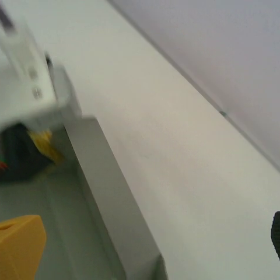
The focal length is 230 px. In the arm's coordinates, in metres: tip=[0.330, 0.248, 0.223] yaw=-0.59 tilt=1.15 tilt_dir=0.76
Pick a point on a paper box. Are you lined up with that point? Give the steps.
Paper box: pixel (98, 187)
Where the gripper would land if it went straight down: (79, 275)
Offset right in the image ≈ -0.013 m, after correcting for the viewing angle (in raw pixels, the point is right of the landing spot)
Offset up in the image ≈ 0.055 m
Image right, in the arm's axes = (cos(yaw), sin(yaw)) = (cos(-0.59), sin(-0.59)) = (0.831, -0.556)
Image up, in the arm's axes = (-sin(yaw), cos(yaw)) = (0.556, 0.831)
Move = offset right · image right + offset up · image up = -0.013 · (0.831, -0.556) + 0.055 · (0.556, 0.831) = (0.020, 0.053) m
New position = tip + move = (0.330, 0.248) + (0.020, 0.053) = (0.350, 0.301) m
Distance to move = √(0.020² + 0.053²) = 0.057 m
Lined up (within 0.02 m)? 0.057 ≥ 0.02, so no
